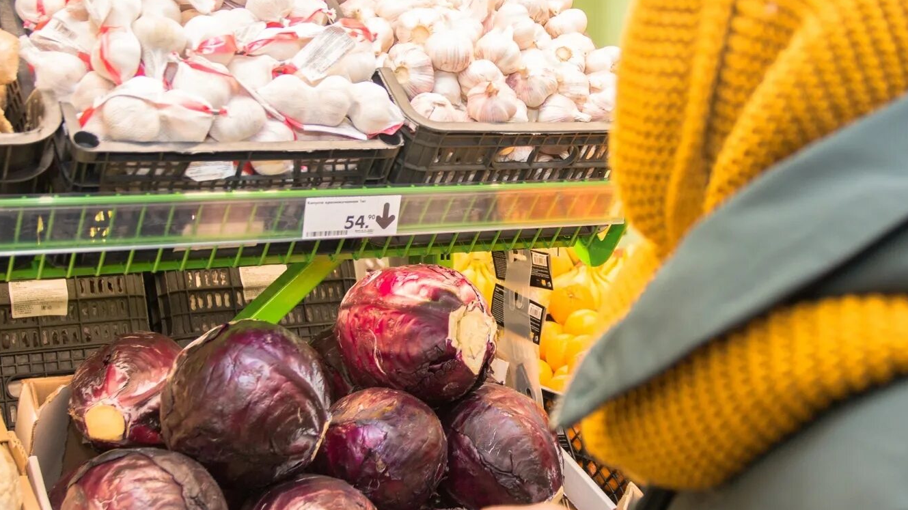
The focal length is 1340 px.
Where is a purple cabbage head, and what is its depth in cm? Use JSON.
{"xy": [246, 404], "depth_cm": 133.5}
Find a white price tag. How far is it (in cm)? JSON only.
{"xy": [351, 217], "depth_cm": 132.2}
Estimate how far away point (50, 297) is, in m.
1.669
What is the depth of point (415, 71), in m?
1.600
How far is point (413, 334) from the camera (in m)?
1.500
